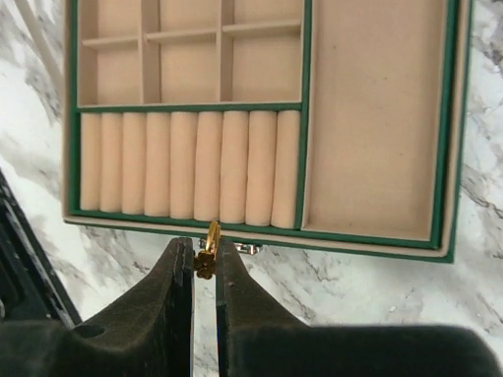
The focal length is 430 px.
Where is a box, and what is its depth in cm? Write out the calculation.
Location: (267, 67)
Edges: (64, 101), (463, 107)
Apparent span = √((463 - 64)² + (107 - 101)²) = 399 px
Actual span ≈ 22.3 cm
Distance from the camera = focal length · actual span / apparent span = 430 · 22.3 / 399 = 24.0 cm
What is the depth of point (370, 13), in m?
0.22
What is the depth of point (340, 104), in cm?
22.7
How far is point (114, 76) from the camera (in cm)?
27.6
